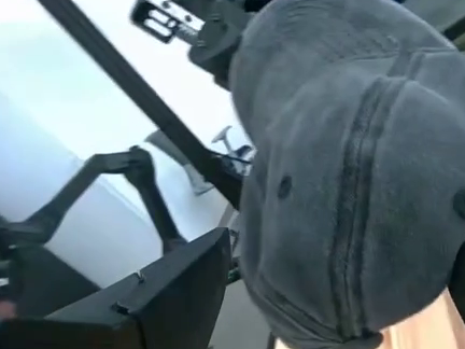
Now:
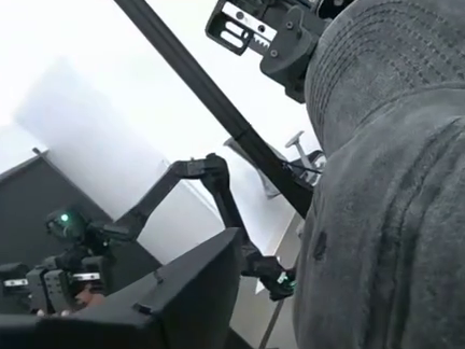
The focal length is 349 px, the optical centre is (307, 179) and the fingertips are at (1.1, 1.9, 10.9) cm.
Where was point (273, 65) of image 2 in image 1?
[201, 54]
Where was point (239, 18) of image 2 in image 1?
[165, 8]
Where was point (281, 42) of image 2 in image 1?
[208, 33]
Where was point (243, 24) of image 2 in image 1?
[169, 13]
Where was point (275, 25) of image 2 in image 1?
[201, 15]
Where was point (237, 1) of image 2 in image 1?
out of view
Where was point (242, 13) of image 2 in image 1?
[168, 3]
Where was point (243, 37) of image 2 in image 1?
[170, 26]
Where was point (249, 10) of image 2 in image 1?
out of view
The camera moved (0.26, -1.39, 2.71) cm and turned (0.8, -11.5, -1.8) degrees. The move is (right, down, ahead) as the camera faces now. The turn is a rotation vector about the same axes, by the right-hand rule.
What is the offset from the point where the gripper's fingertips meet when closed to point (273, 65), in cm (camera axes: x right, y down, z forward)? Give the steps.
In image 1: (201, 54)
Lens distortion: small
Corrected for the turn = (201, 54) rotated by (-0.8, 11.5, 1.8) degrees = (278, 62)
Shift in x = 278 − 273 = 5 px, too small to triangulate
Estimated depth ≈ 26.7 cm
Right of the camera = (x − centre x) × depth / focal length = (273 − 307) × 26.7 / 349 = -2.6 cm
Down from the camera = (y − centre y) × depth / focal length = (65 − 179) × 26.7 / 349 = -8.7 cm
Offset = (right, down, depth) − fingertips = (-2.6, -8.7, 26.7) − (1.1, 1.9, 10.9) = (-3.7, -10.6, 15.8) cm
Is that point where the fingertips would close? no
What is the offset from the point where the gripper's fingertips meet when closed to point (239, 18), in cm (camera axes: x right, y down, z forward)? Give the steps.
In image 1: (165, 8)
Lens distortion: small, but there's too little parallax to triangulate reliably
Estimated depth ≈ 29.1 cm
Right of the camera = (x − centre x) × depth / focal length = (239 − 307) × 29.1 / 349 = -5.7 cm
Down from the camera = (y − centre y) × depth / focal length = (18 − 179) × 29.1 / 349 = -13.4 cm
Offset = (right, down, depth) − fingertips = (-5.7, -13.4, 29.1) − (1.1, 1.9, 10.9) = (-6.8, -15.3, 18.2) cm
Is that point where the fingertips would close? no
